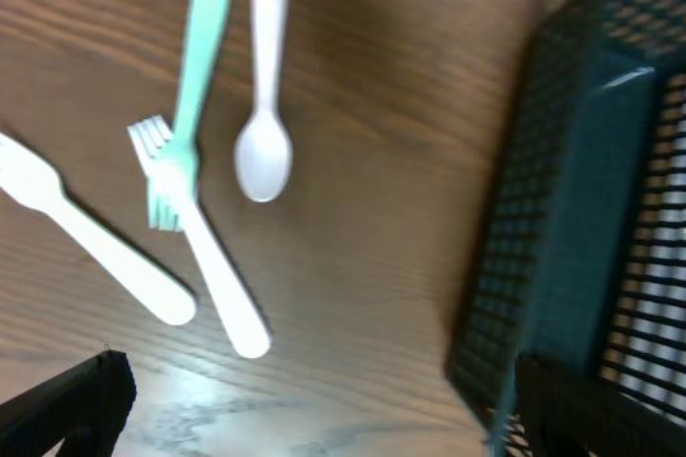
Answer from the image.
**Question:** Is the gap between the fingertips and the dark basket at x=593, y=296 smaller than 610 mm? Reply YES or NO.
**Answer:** YES

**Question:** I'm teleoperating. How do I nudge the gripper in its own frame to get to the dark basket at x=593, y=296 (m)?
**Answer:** right 0.199, then down 0.102, then forward 0.174

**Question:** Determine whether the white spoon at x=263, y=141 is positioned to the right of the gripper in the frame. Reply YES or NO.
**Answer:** NO

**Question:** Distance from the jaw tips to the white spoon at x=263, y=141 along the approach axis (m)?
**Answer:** 0.186

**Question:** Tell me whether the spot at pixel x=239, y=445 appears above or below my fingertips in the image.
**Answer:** below

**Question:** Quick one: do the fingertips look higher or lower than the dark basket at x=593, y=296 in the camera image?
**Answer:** lower

